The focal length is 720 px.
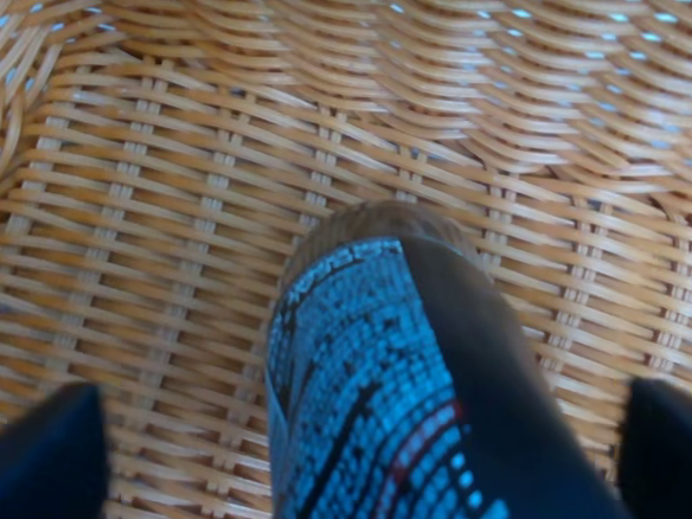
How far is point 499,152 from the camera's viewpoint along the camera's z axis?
17.2 centimetres

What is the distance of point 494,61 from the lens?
6.09 inches

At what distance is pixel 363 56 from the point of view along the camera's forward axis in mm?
161

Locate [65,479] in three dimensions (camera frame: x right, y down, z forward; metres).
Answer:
(-0.040, 0.031, 0.104)

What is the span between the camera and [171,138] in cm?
18.0

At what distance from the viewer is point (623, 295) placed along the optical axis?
0.171 m

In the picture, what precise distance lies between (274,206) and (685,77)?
0.095 meters

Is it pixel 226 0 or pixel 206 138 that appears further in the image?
pixel 206 138

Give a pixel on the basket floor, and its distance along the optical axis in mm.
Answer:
(147, 205), 179 mm

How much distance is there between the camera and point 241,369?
0.176 meters

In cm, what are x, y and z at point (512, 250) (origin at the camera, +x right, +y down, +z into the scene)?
(4.0, -0.2, 17.4)

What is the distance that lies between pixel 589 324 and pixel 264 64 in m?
0.099

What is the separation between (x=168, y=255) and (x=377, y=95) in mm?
64

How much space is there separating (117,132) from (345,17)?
0.218 feet

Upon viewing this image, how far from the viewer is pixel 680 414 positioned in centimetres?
10.4

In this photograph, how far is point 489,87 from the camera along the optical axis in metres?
0.160

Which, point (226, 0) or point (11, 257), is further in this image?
point (11, 257)
